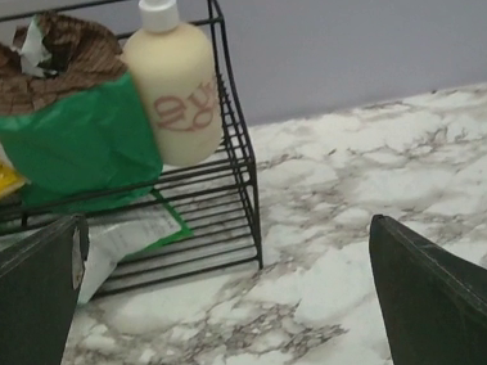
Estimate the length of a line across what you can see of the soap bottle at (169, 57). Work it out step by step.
Physical span ≈ 7.2 cm
Edge pixels: (131, 73), (209, 41)
Span in pixels = √((209 − 131)² + (73 − 41)²) = 84 px
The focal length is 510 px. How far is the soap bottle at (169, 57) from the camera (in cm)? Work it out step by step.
Distance from the camera = focal length × physical span ÷ span in pixels = 510 × 7.2 ÷ 84 = 43.7 cm
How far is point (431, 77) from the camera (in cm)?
75.5
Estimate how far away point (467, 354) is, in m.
0.086
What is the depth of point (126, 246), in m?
0.499
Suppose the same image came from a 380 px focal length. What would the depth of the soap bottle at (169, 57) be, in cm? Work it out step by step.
Distance from the camera = focal length × physical span ÷ span in pixels = 380 × 7.2 ÷ 84 = 32.6 cm
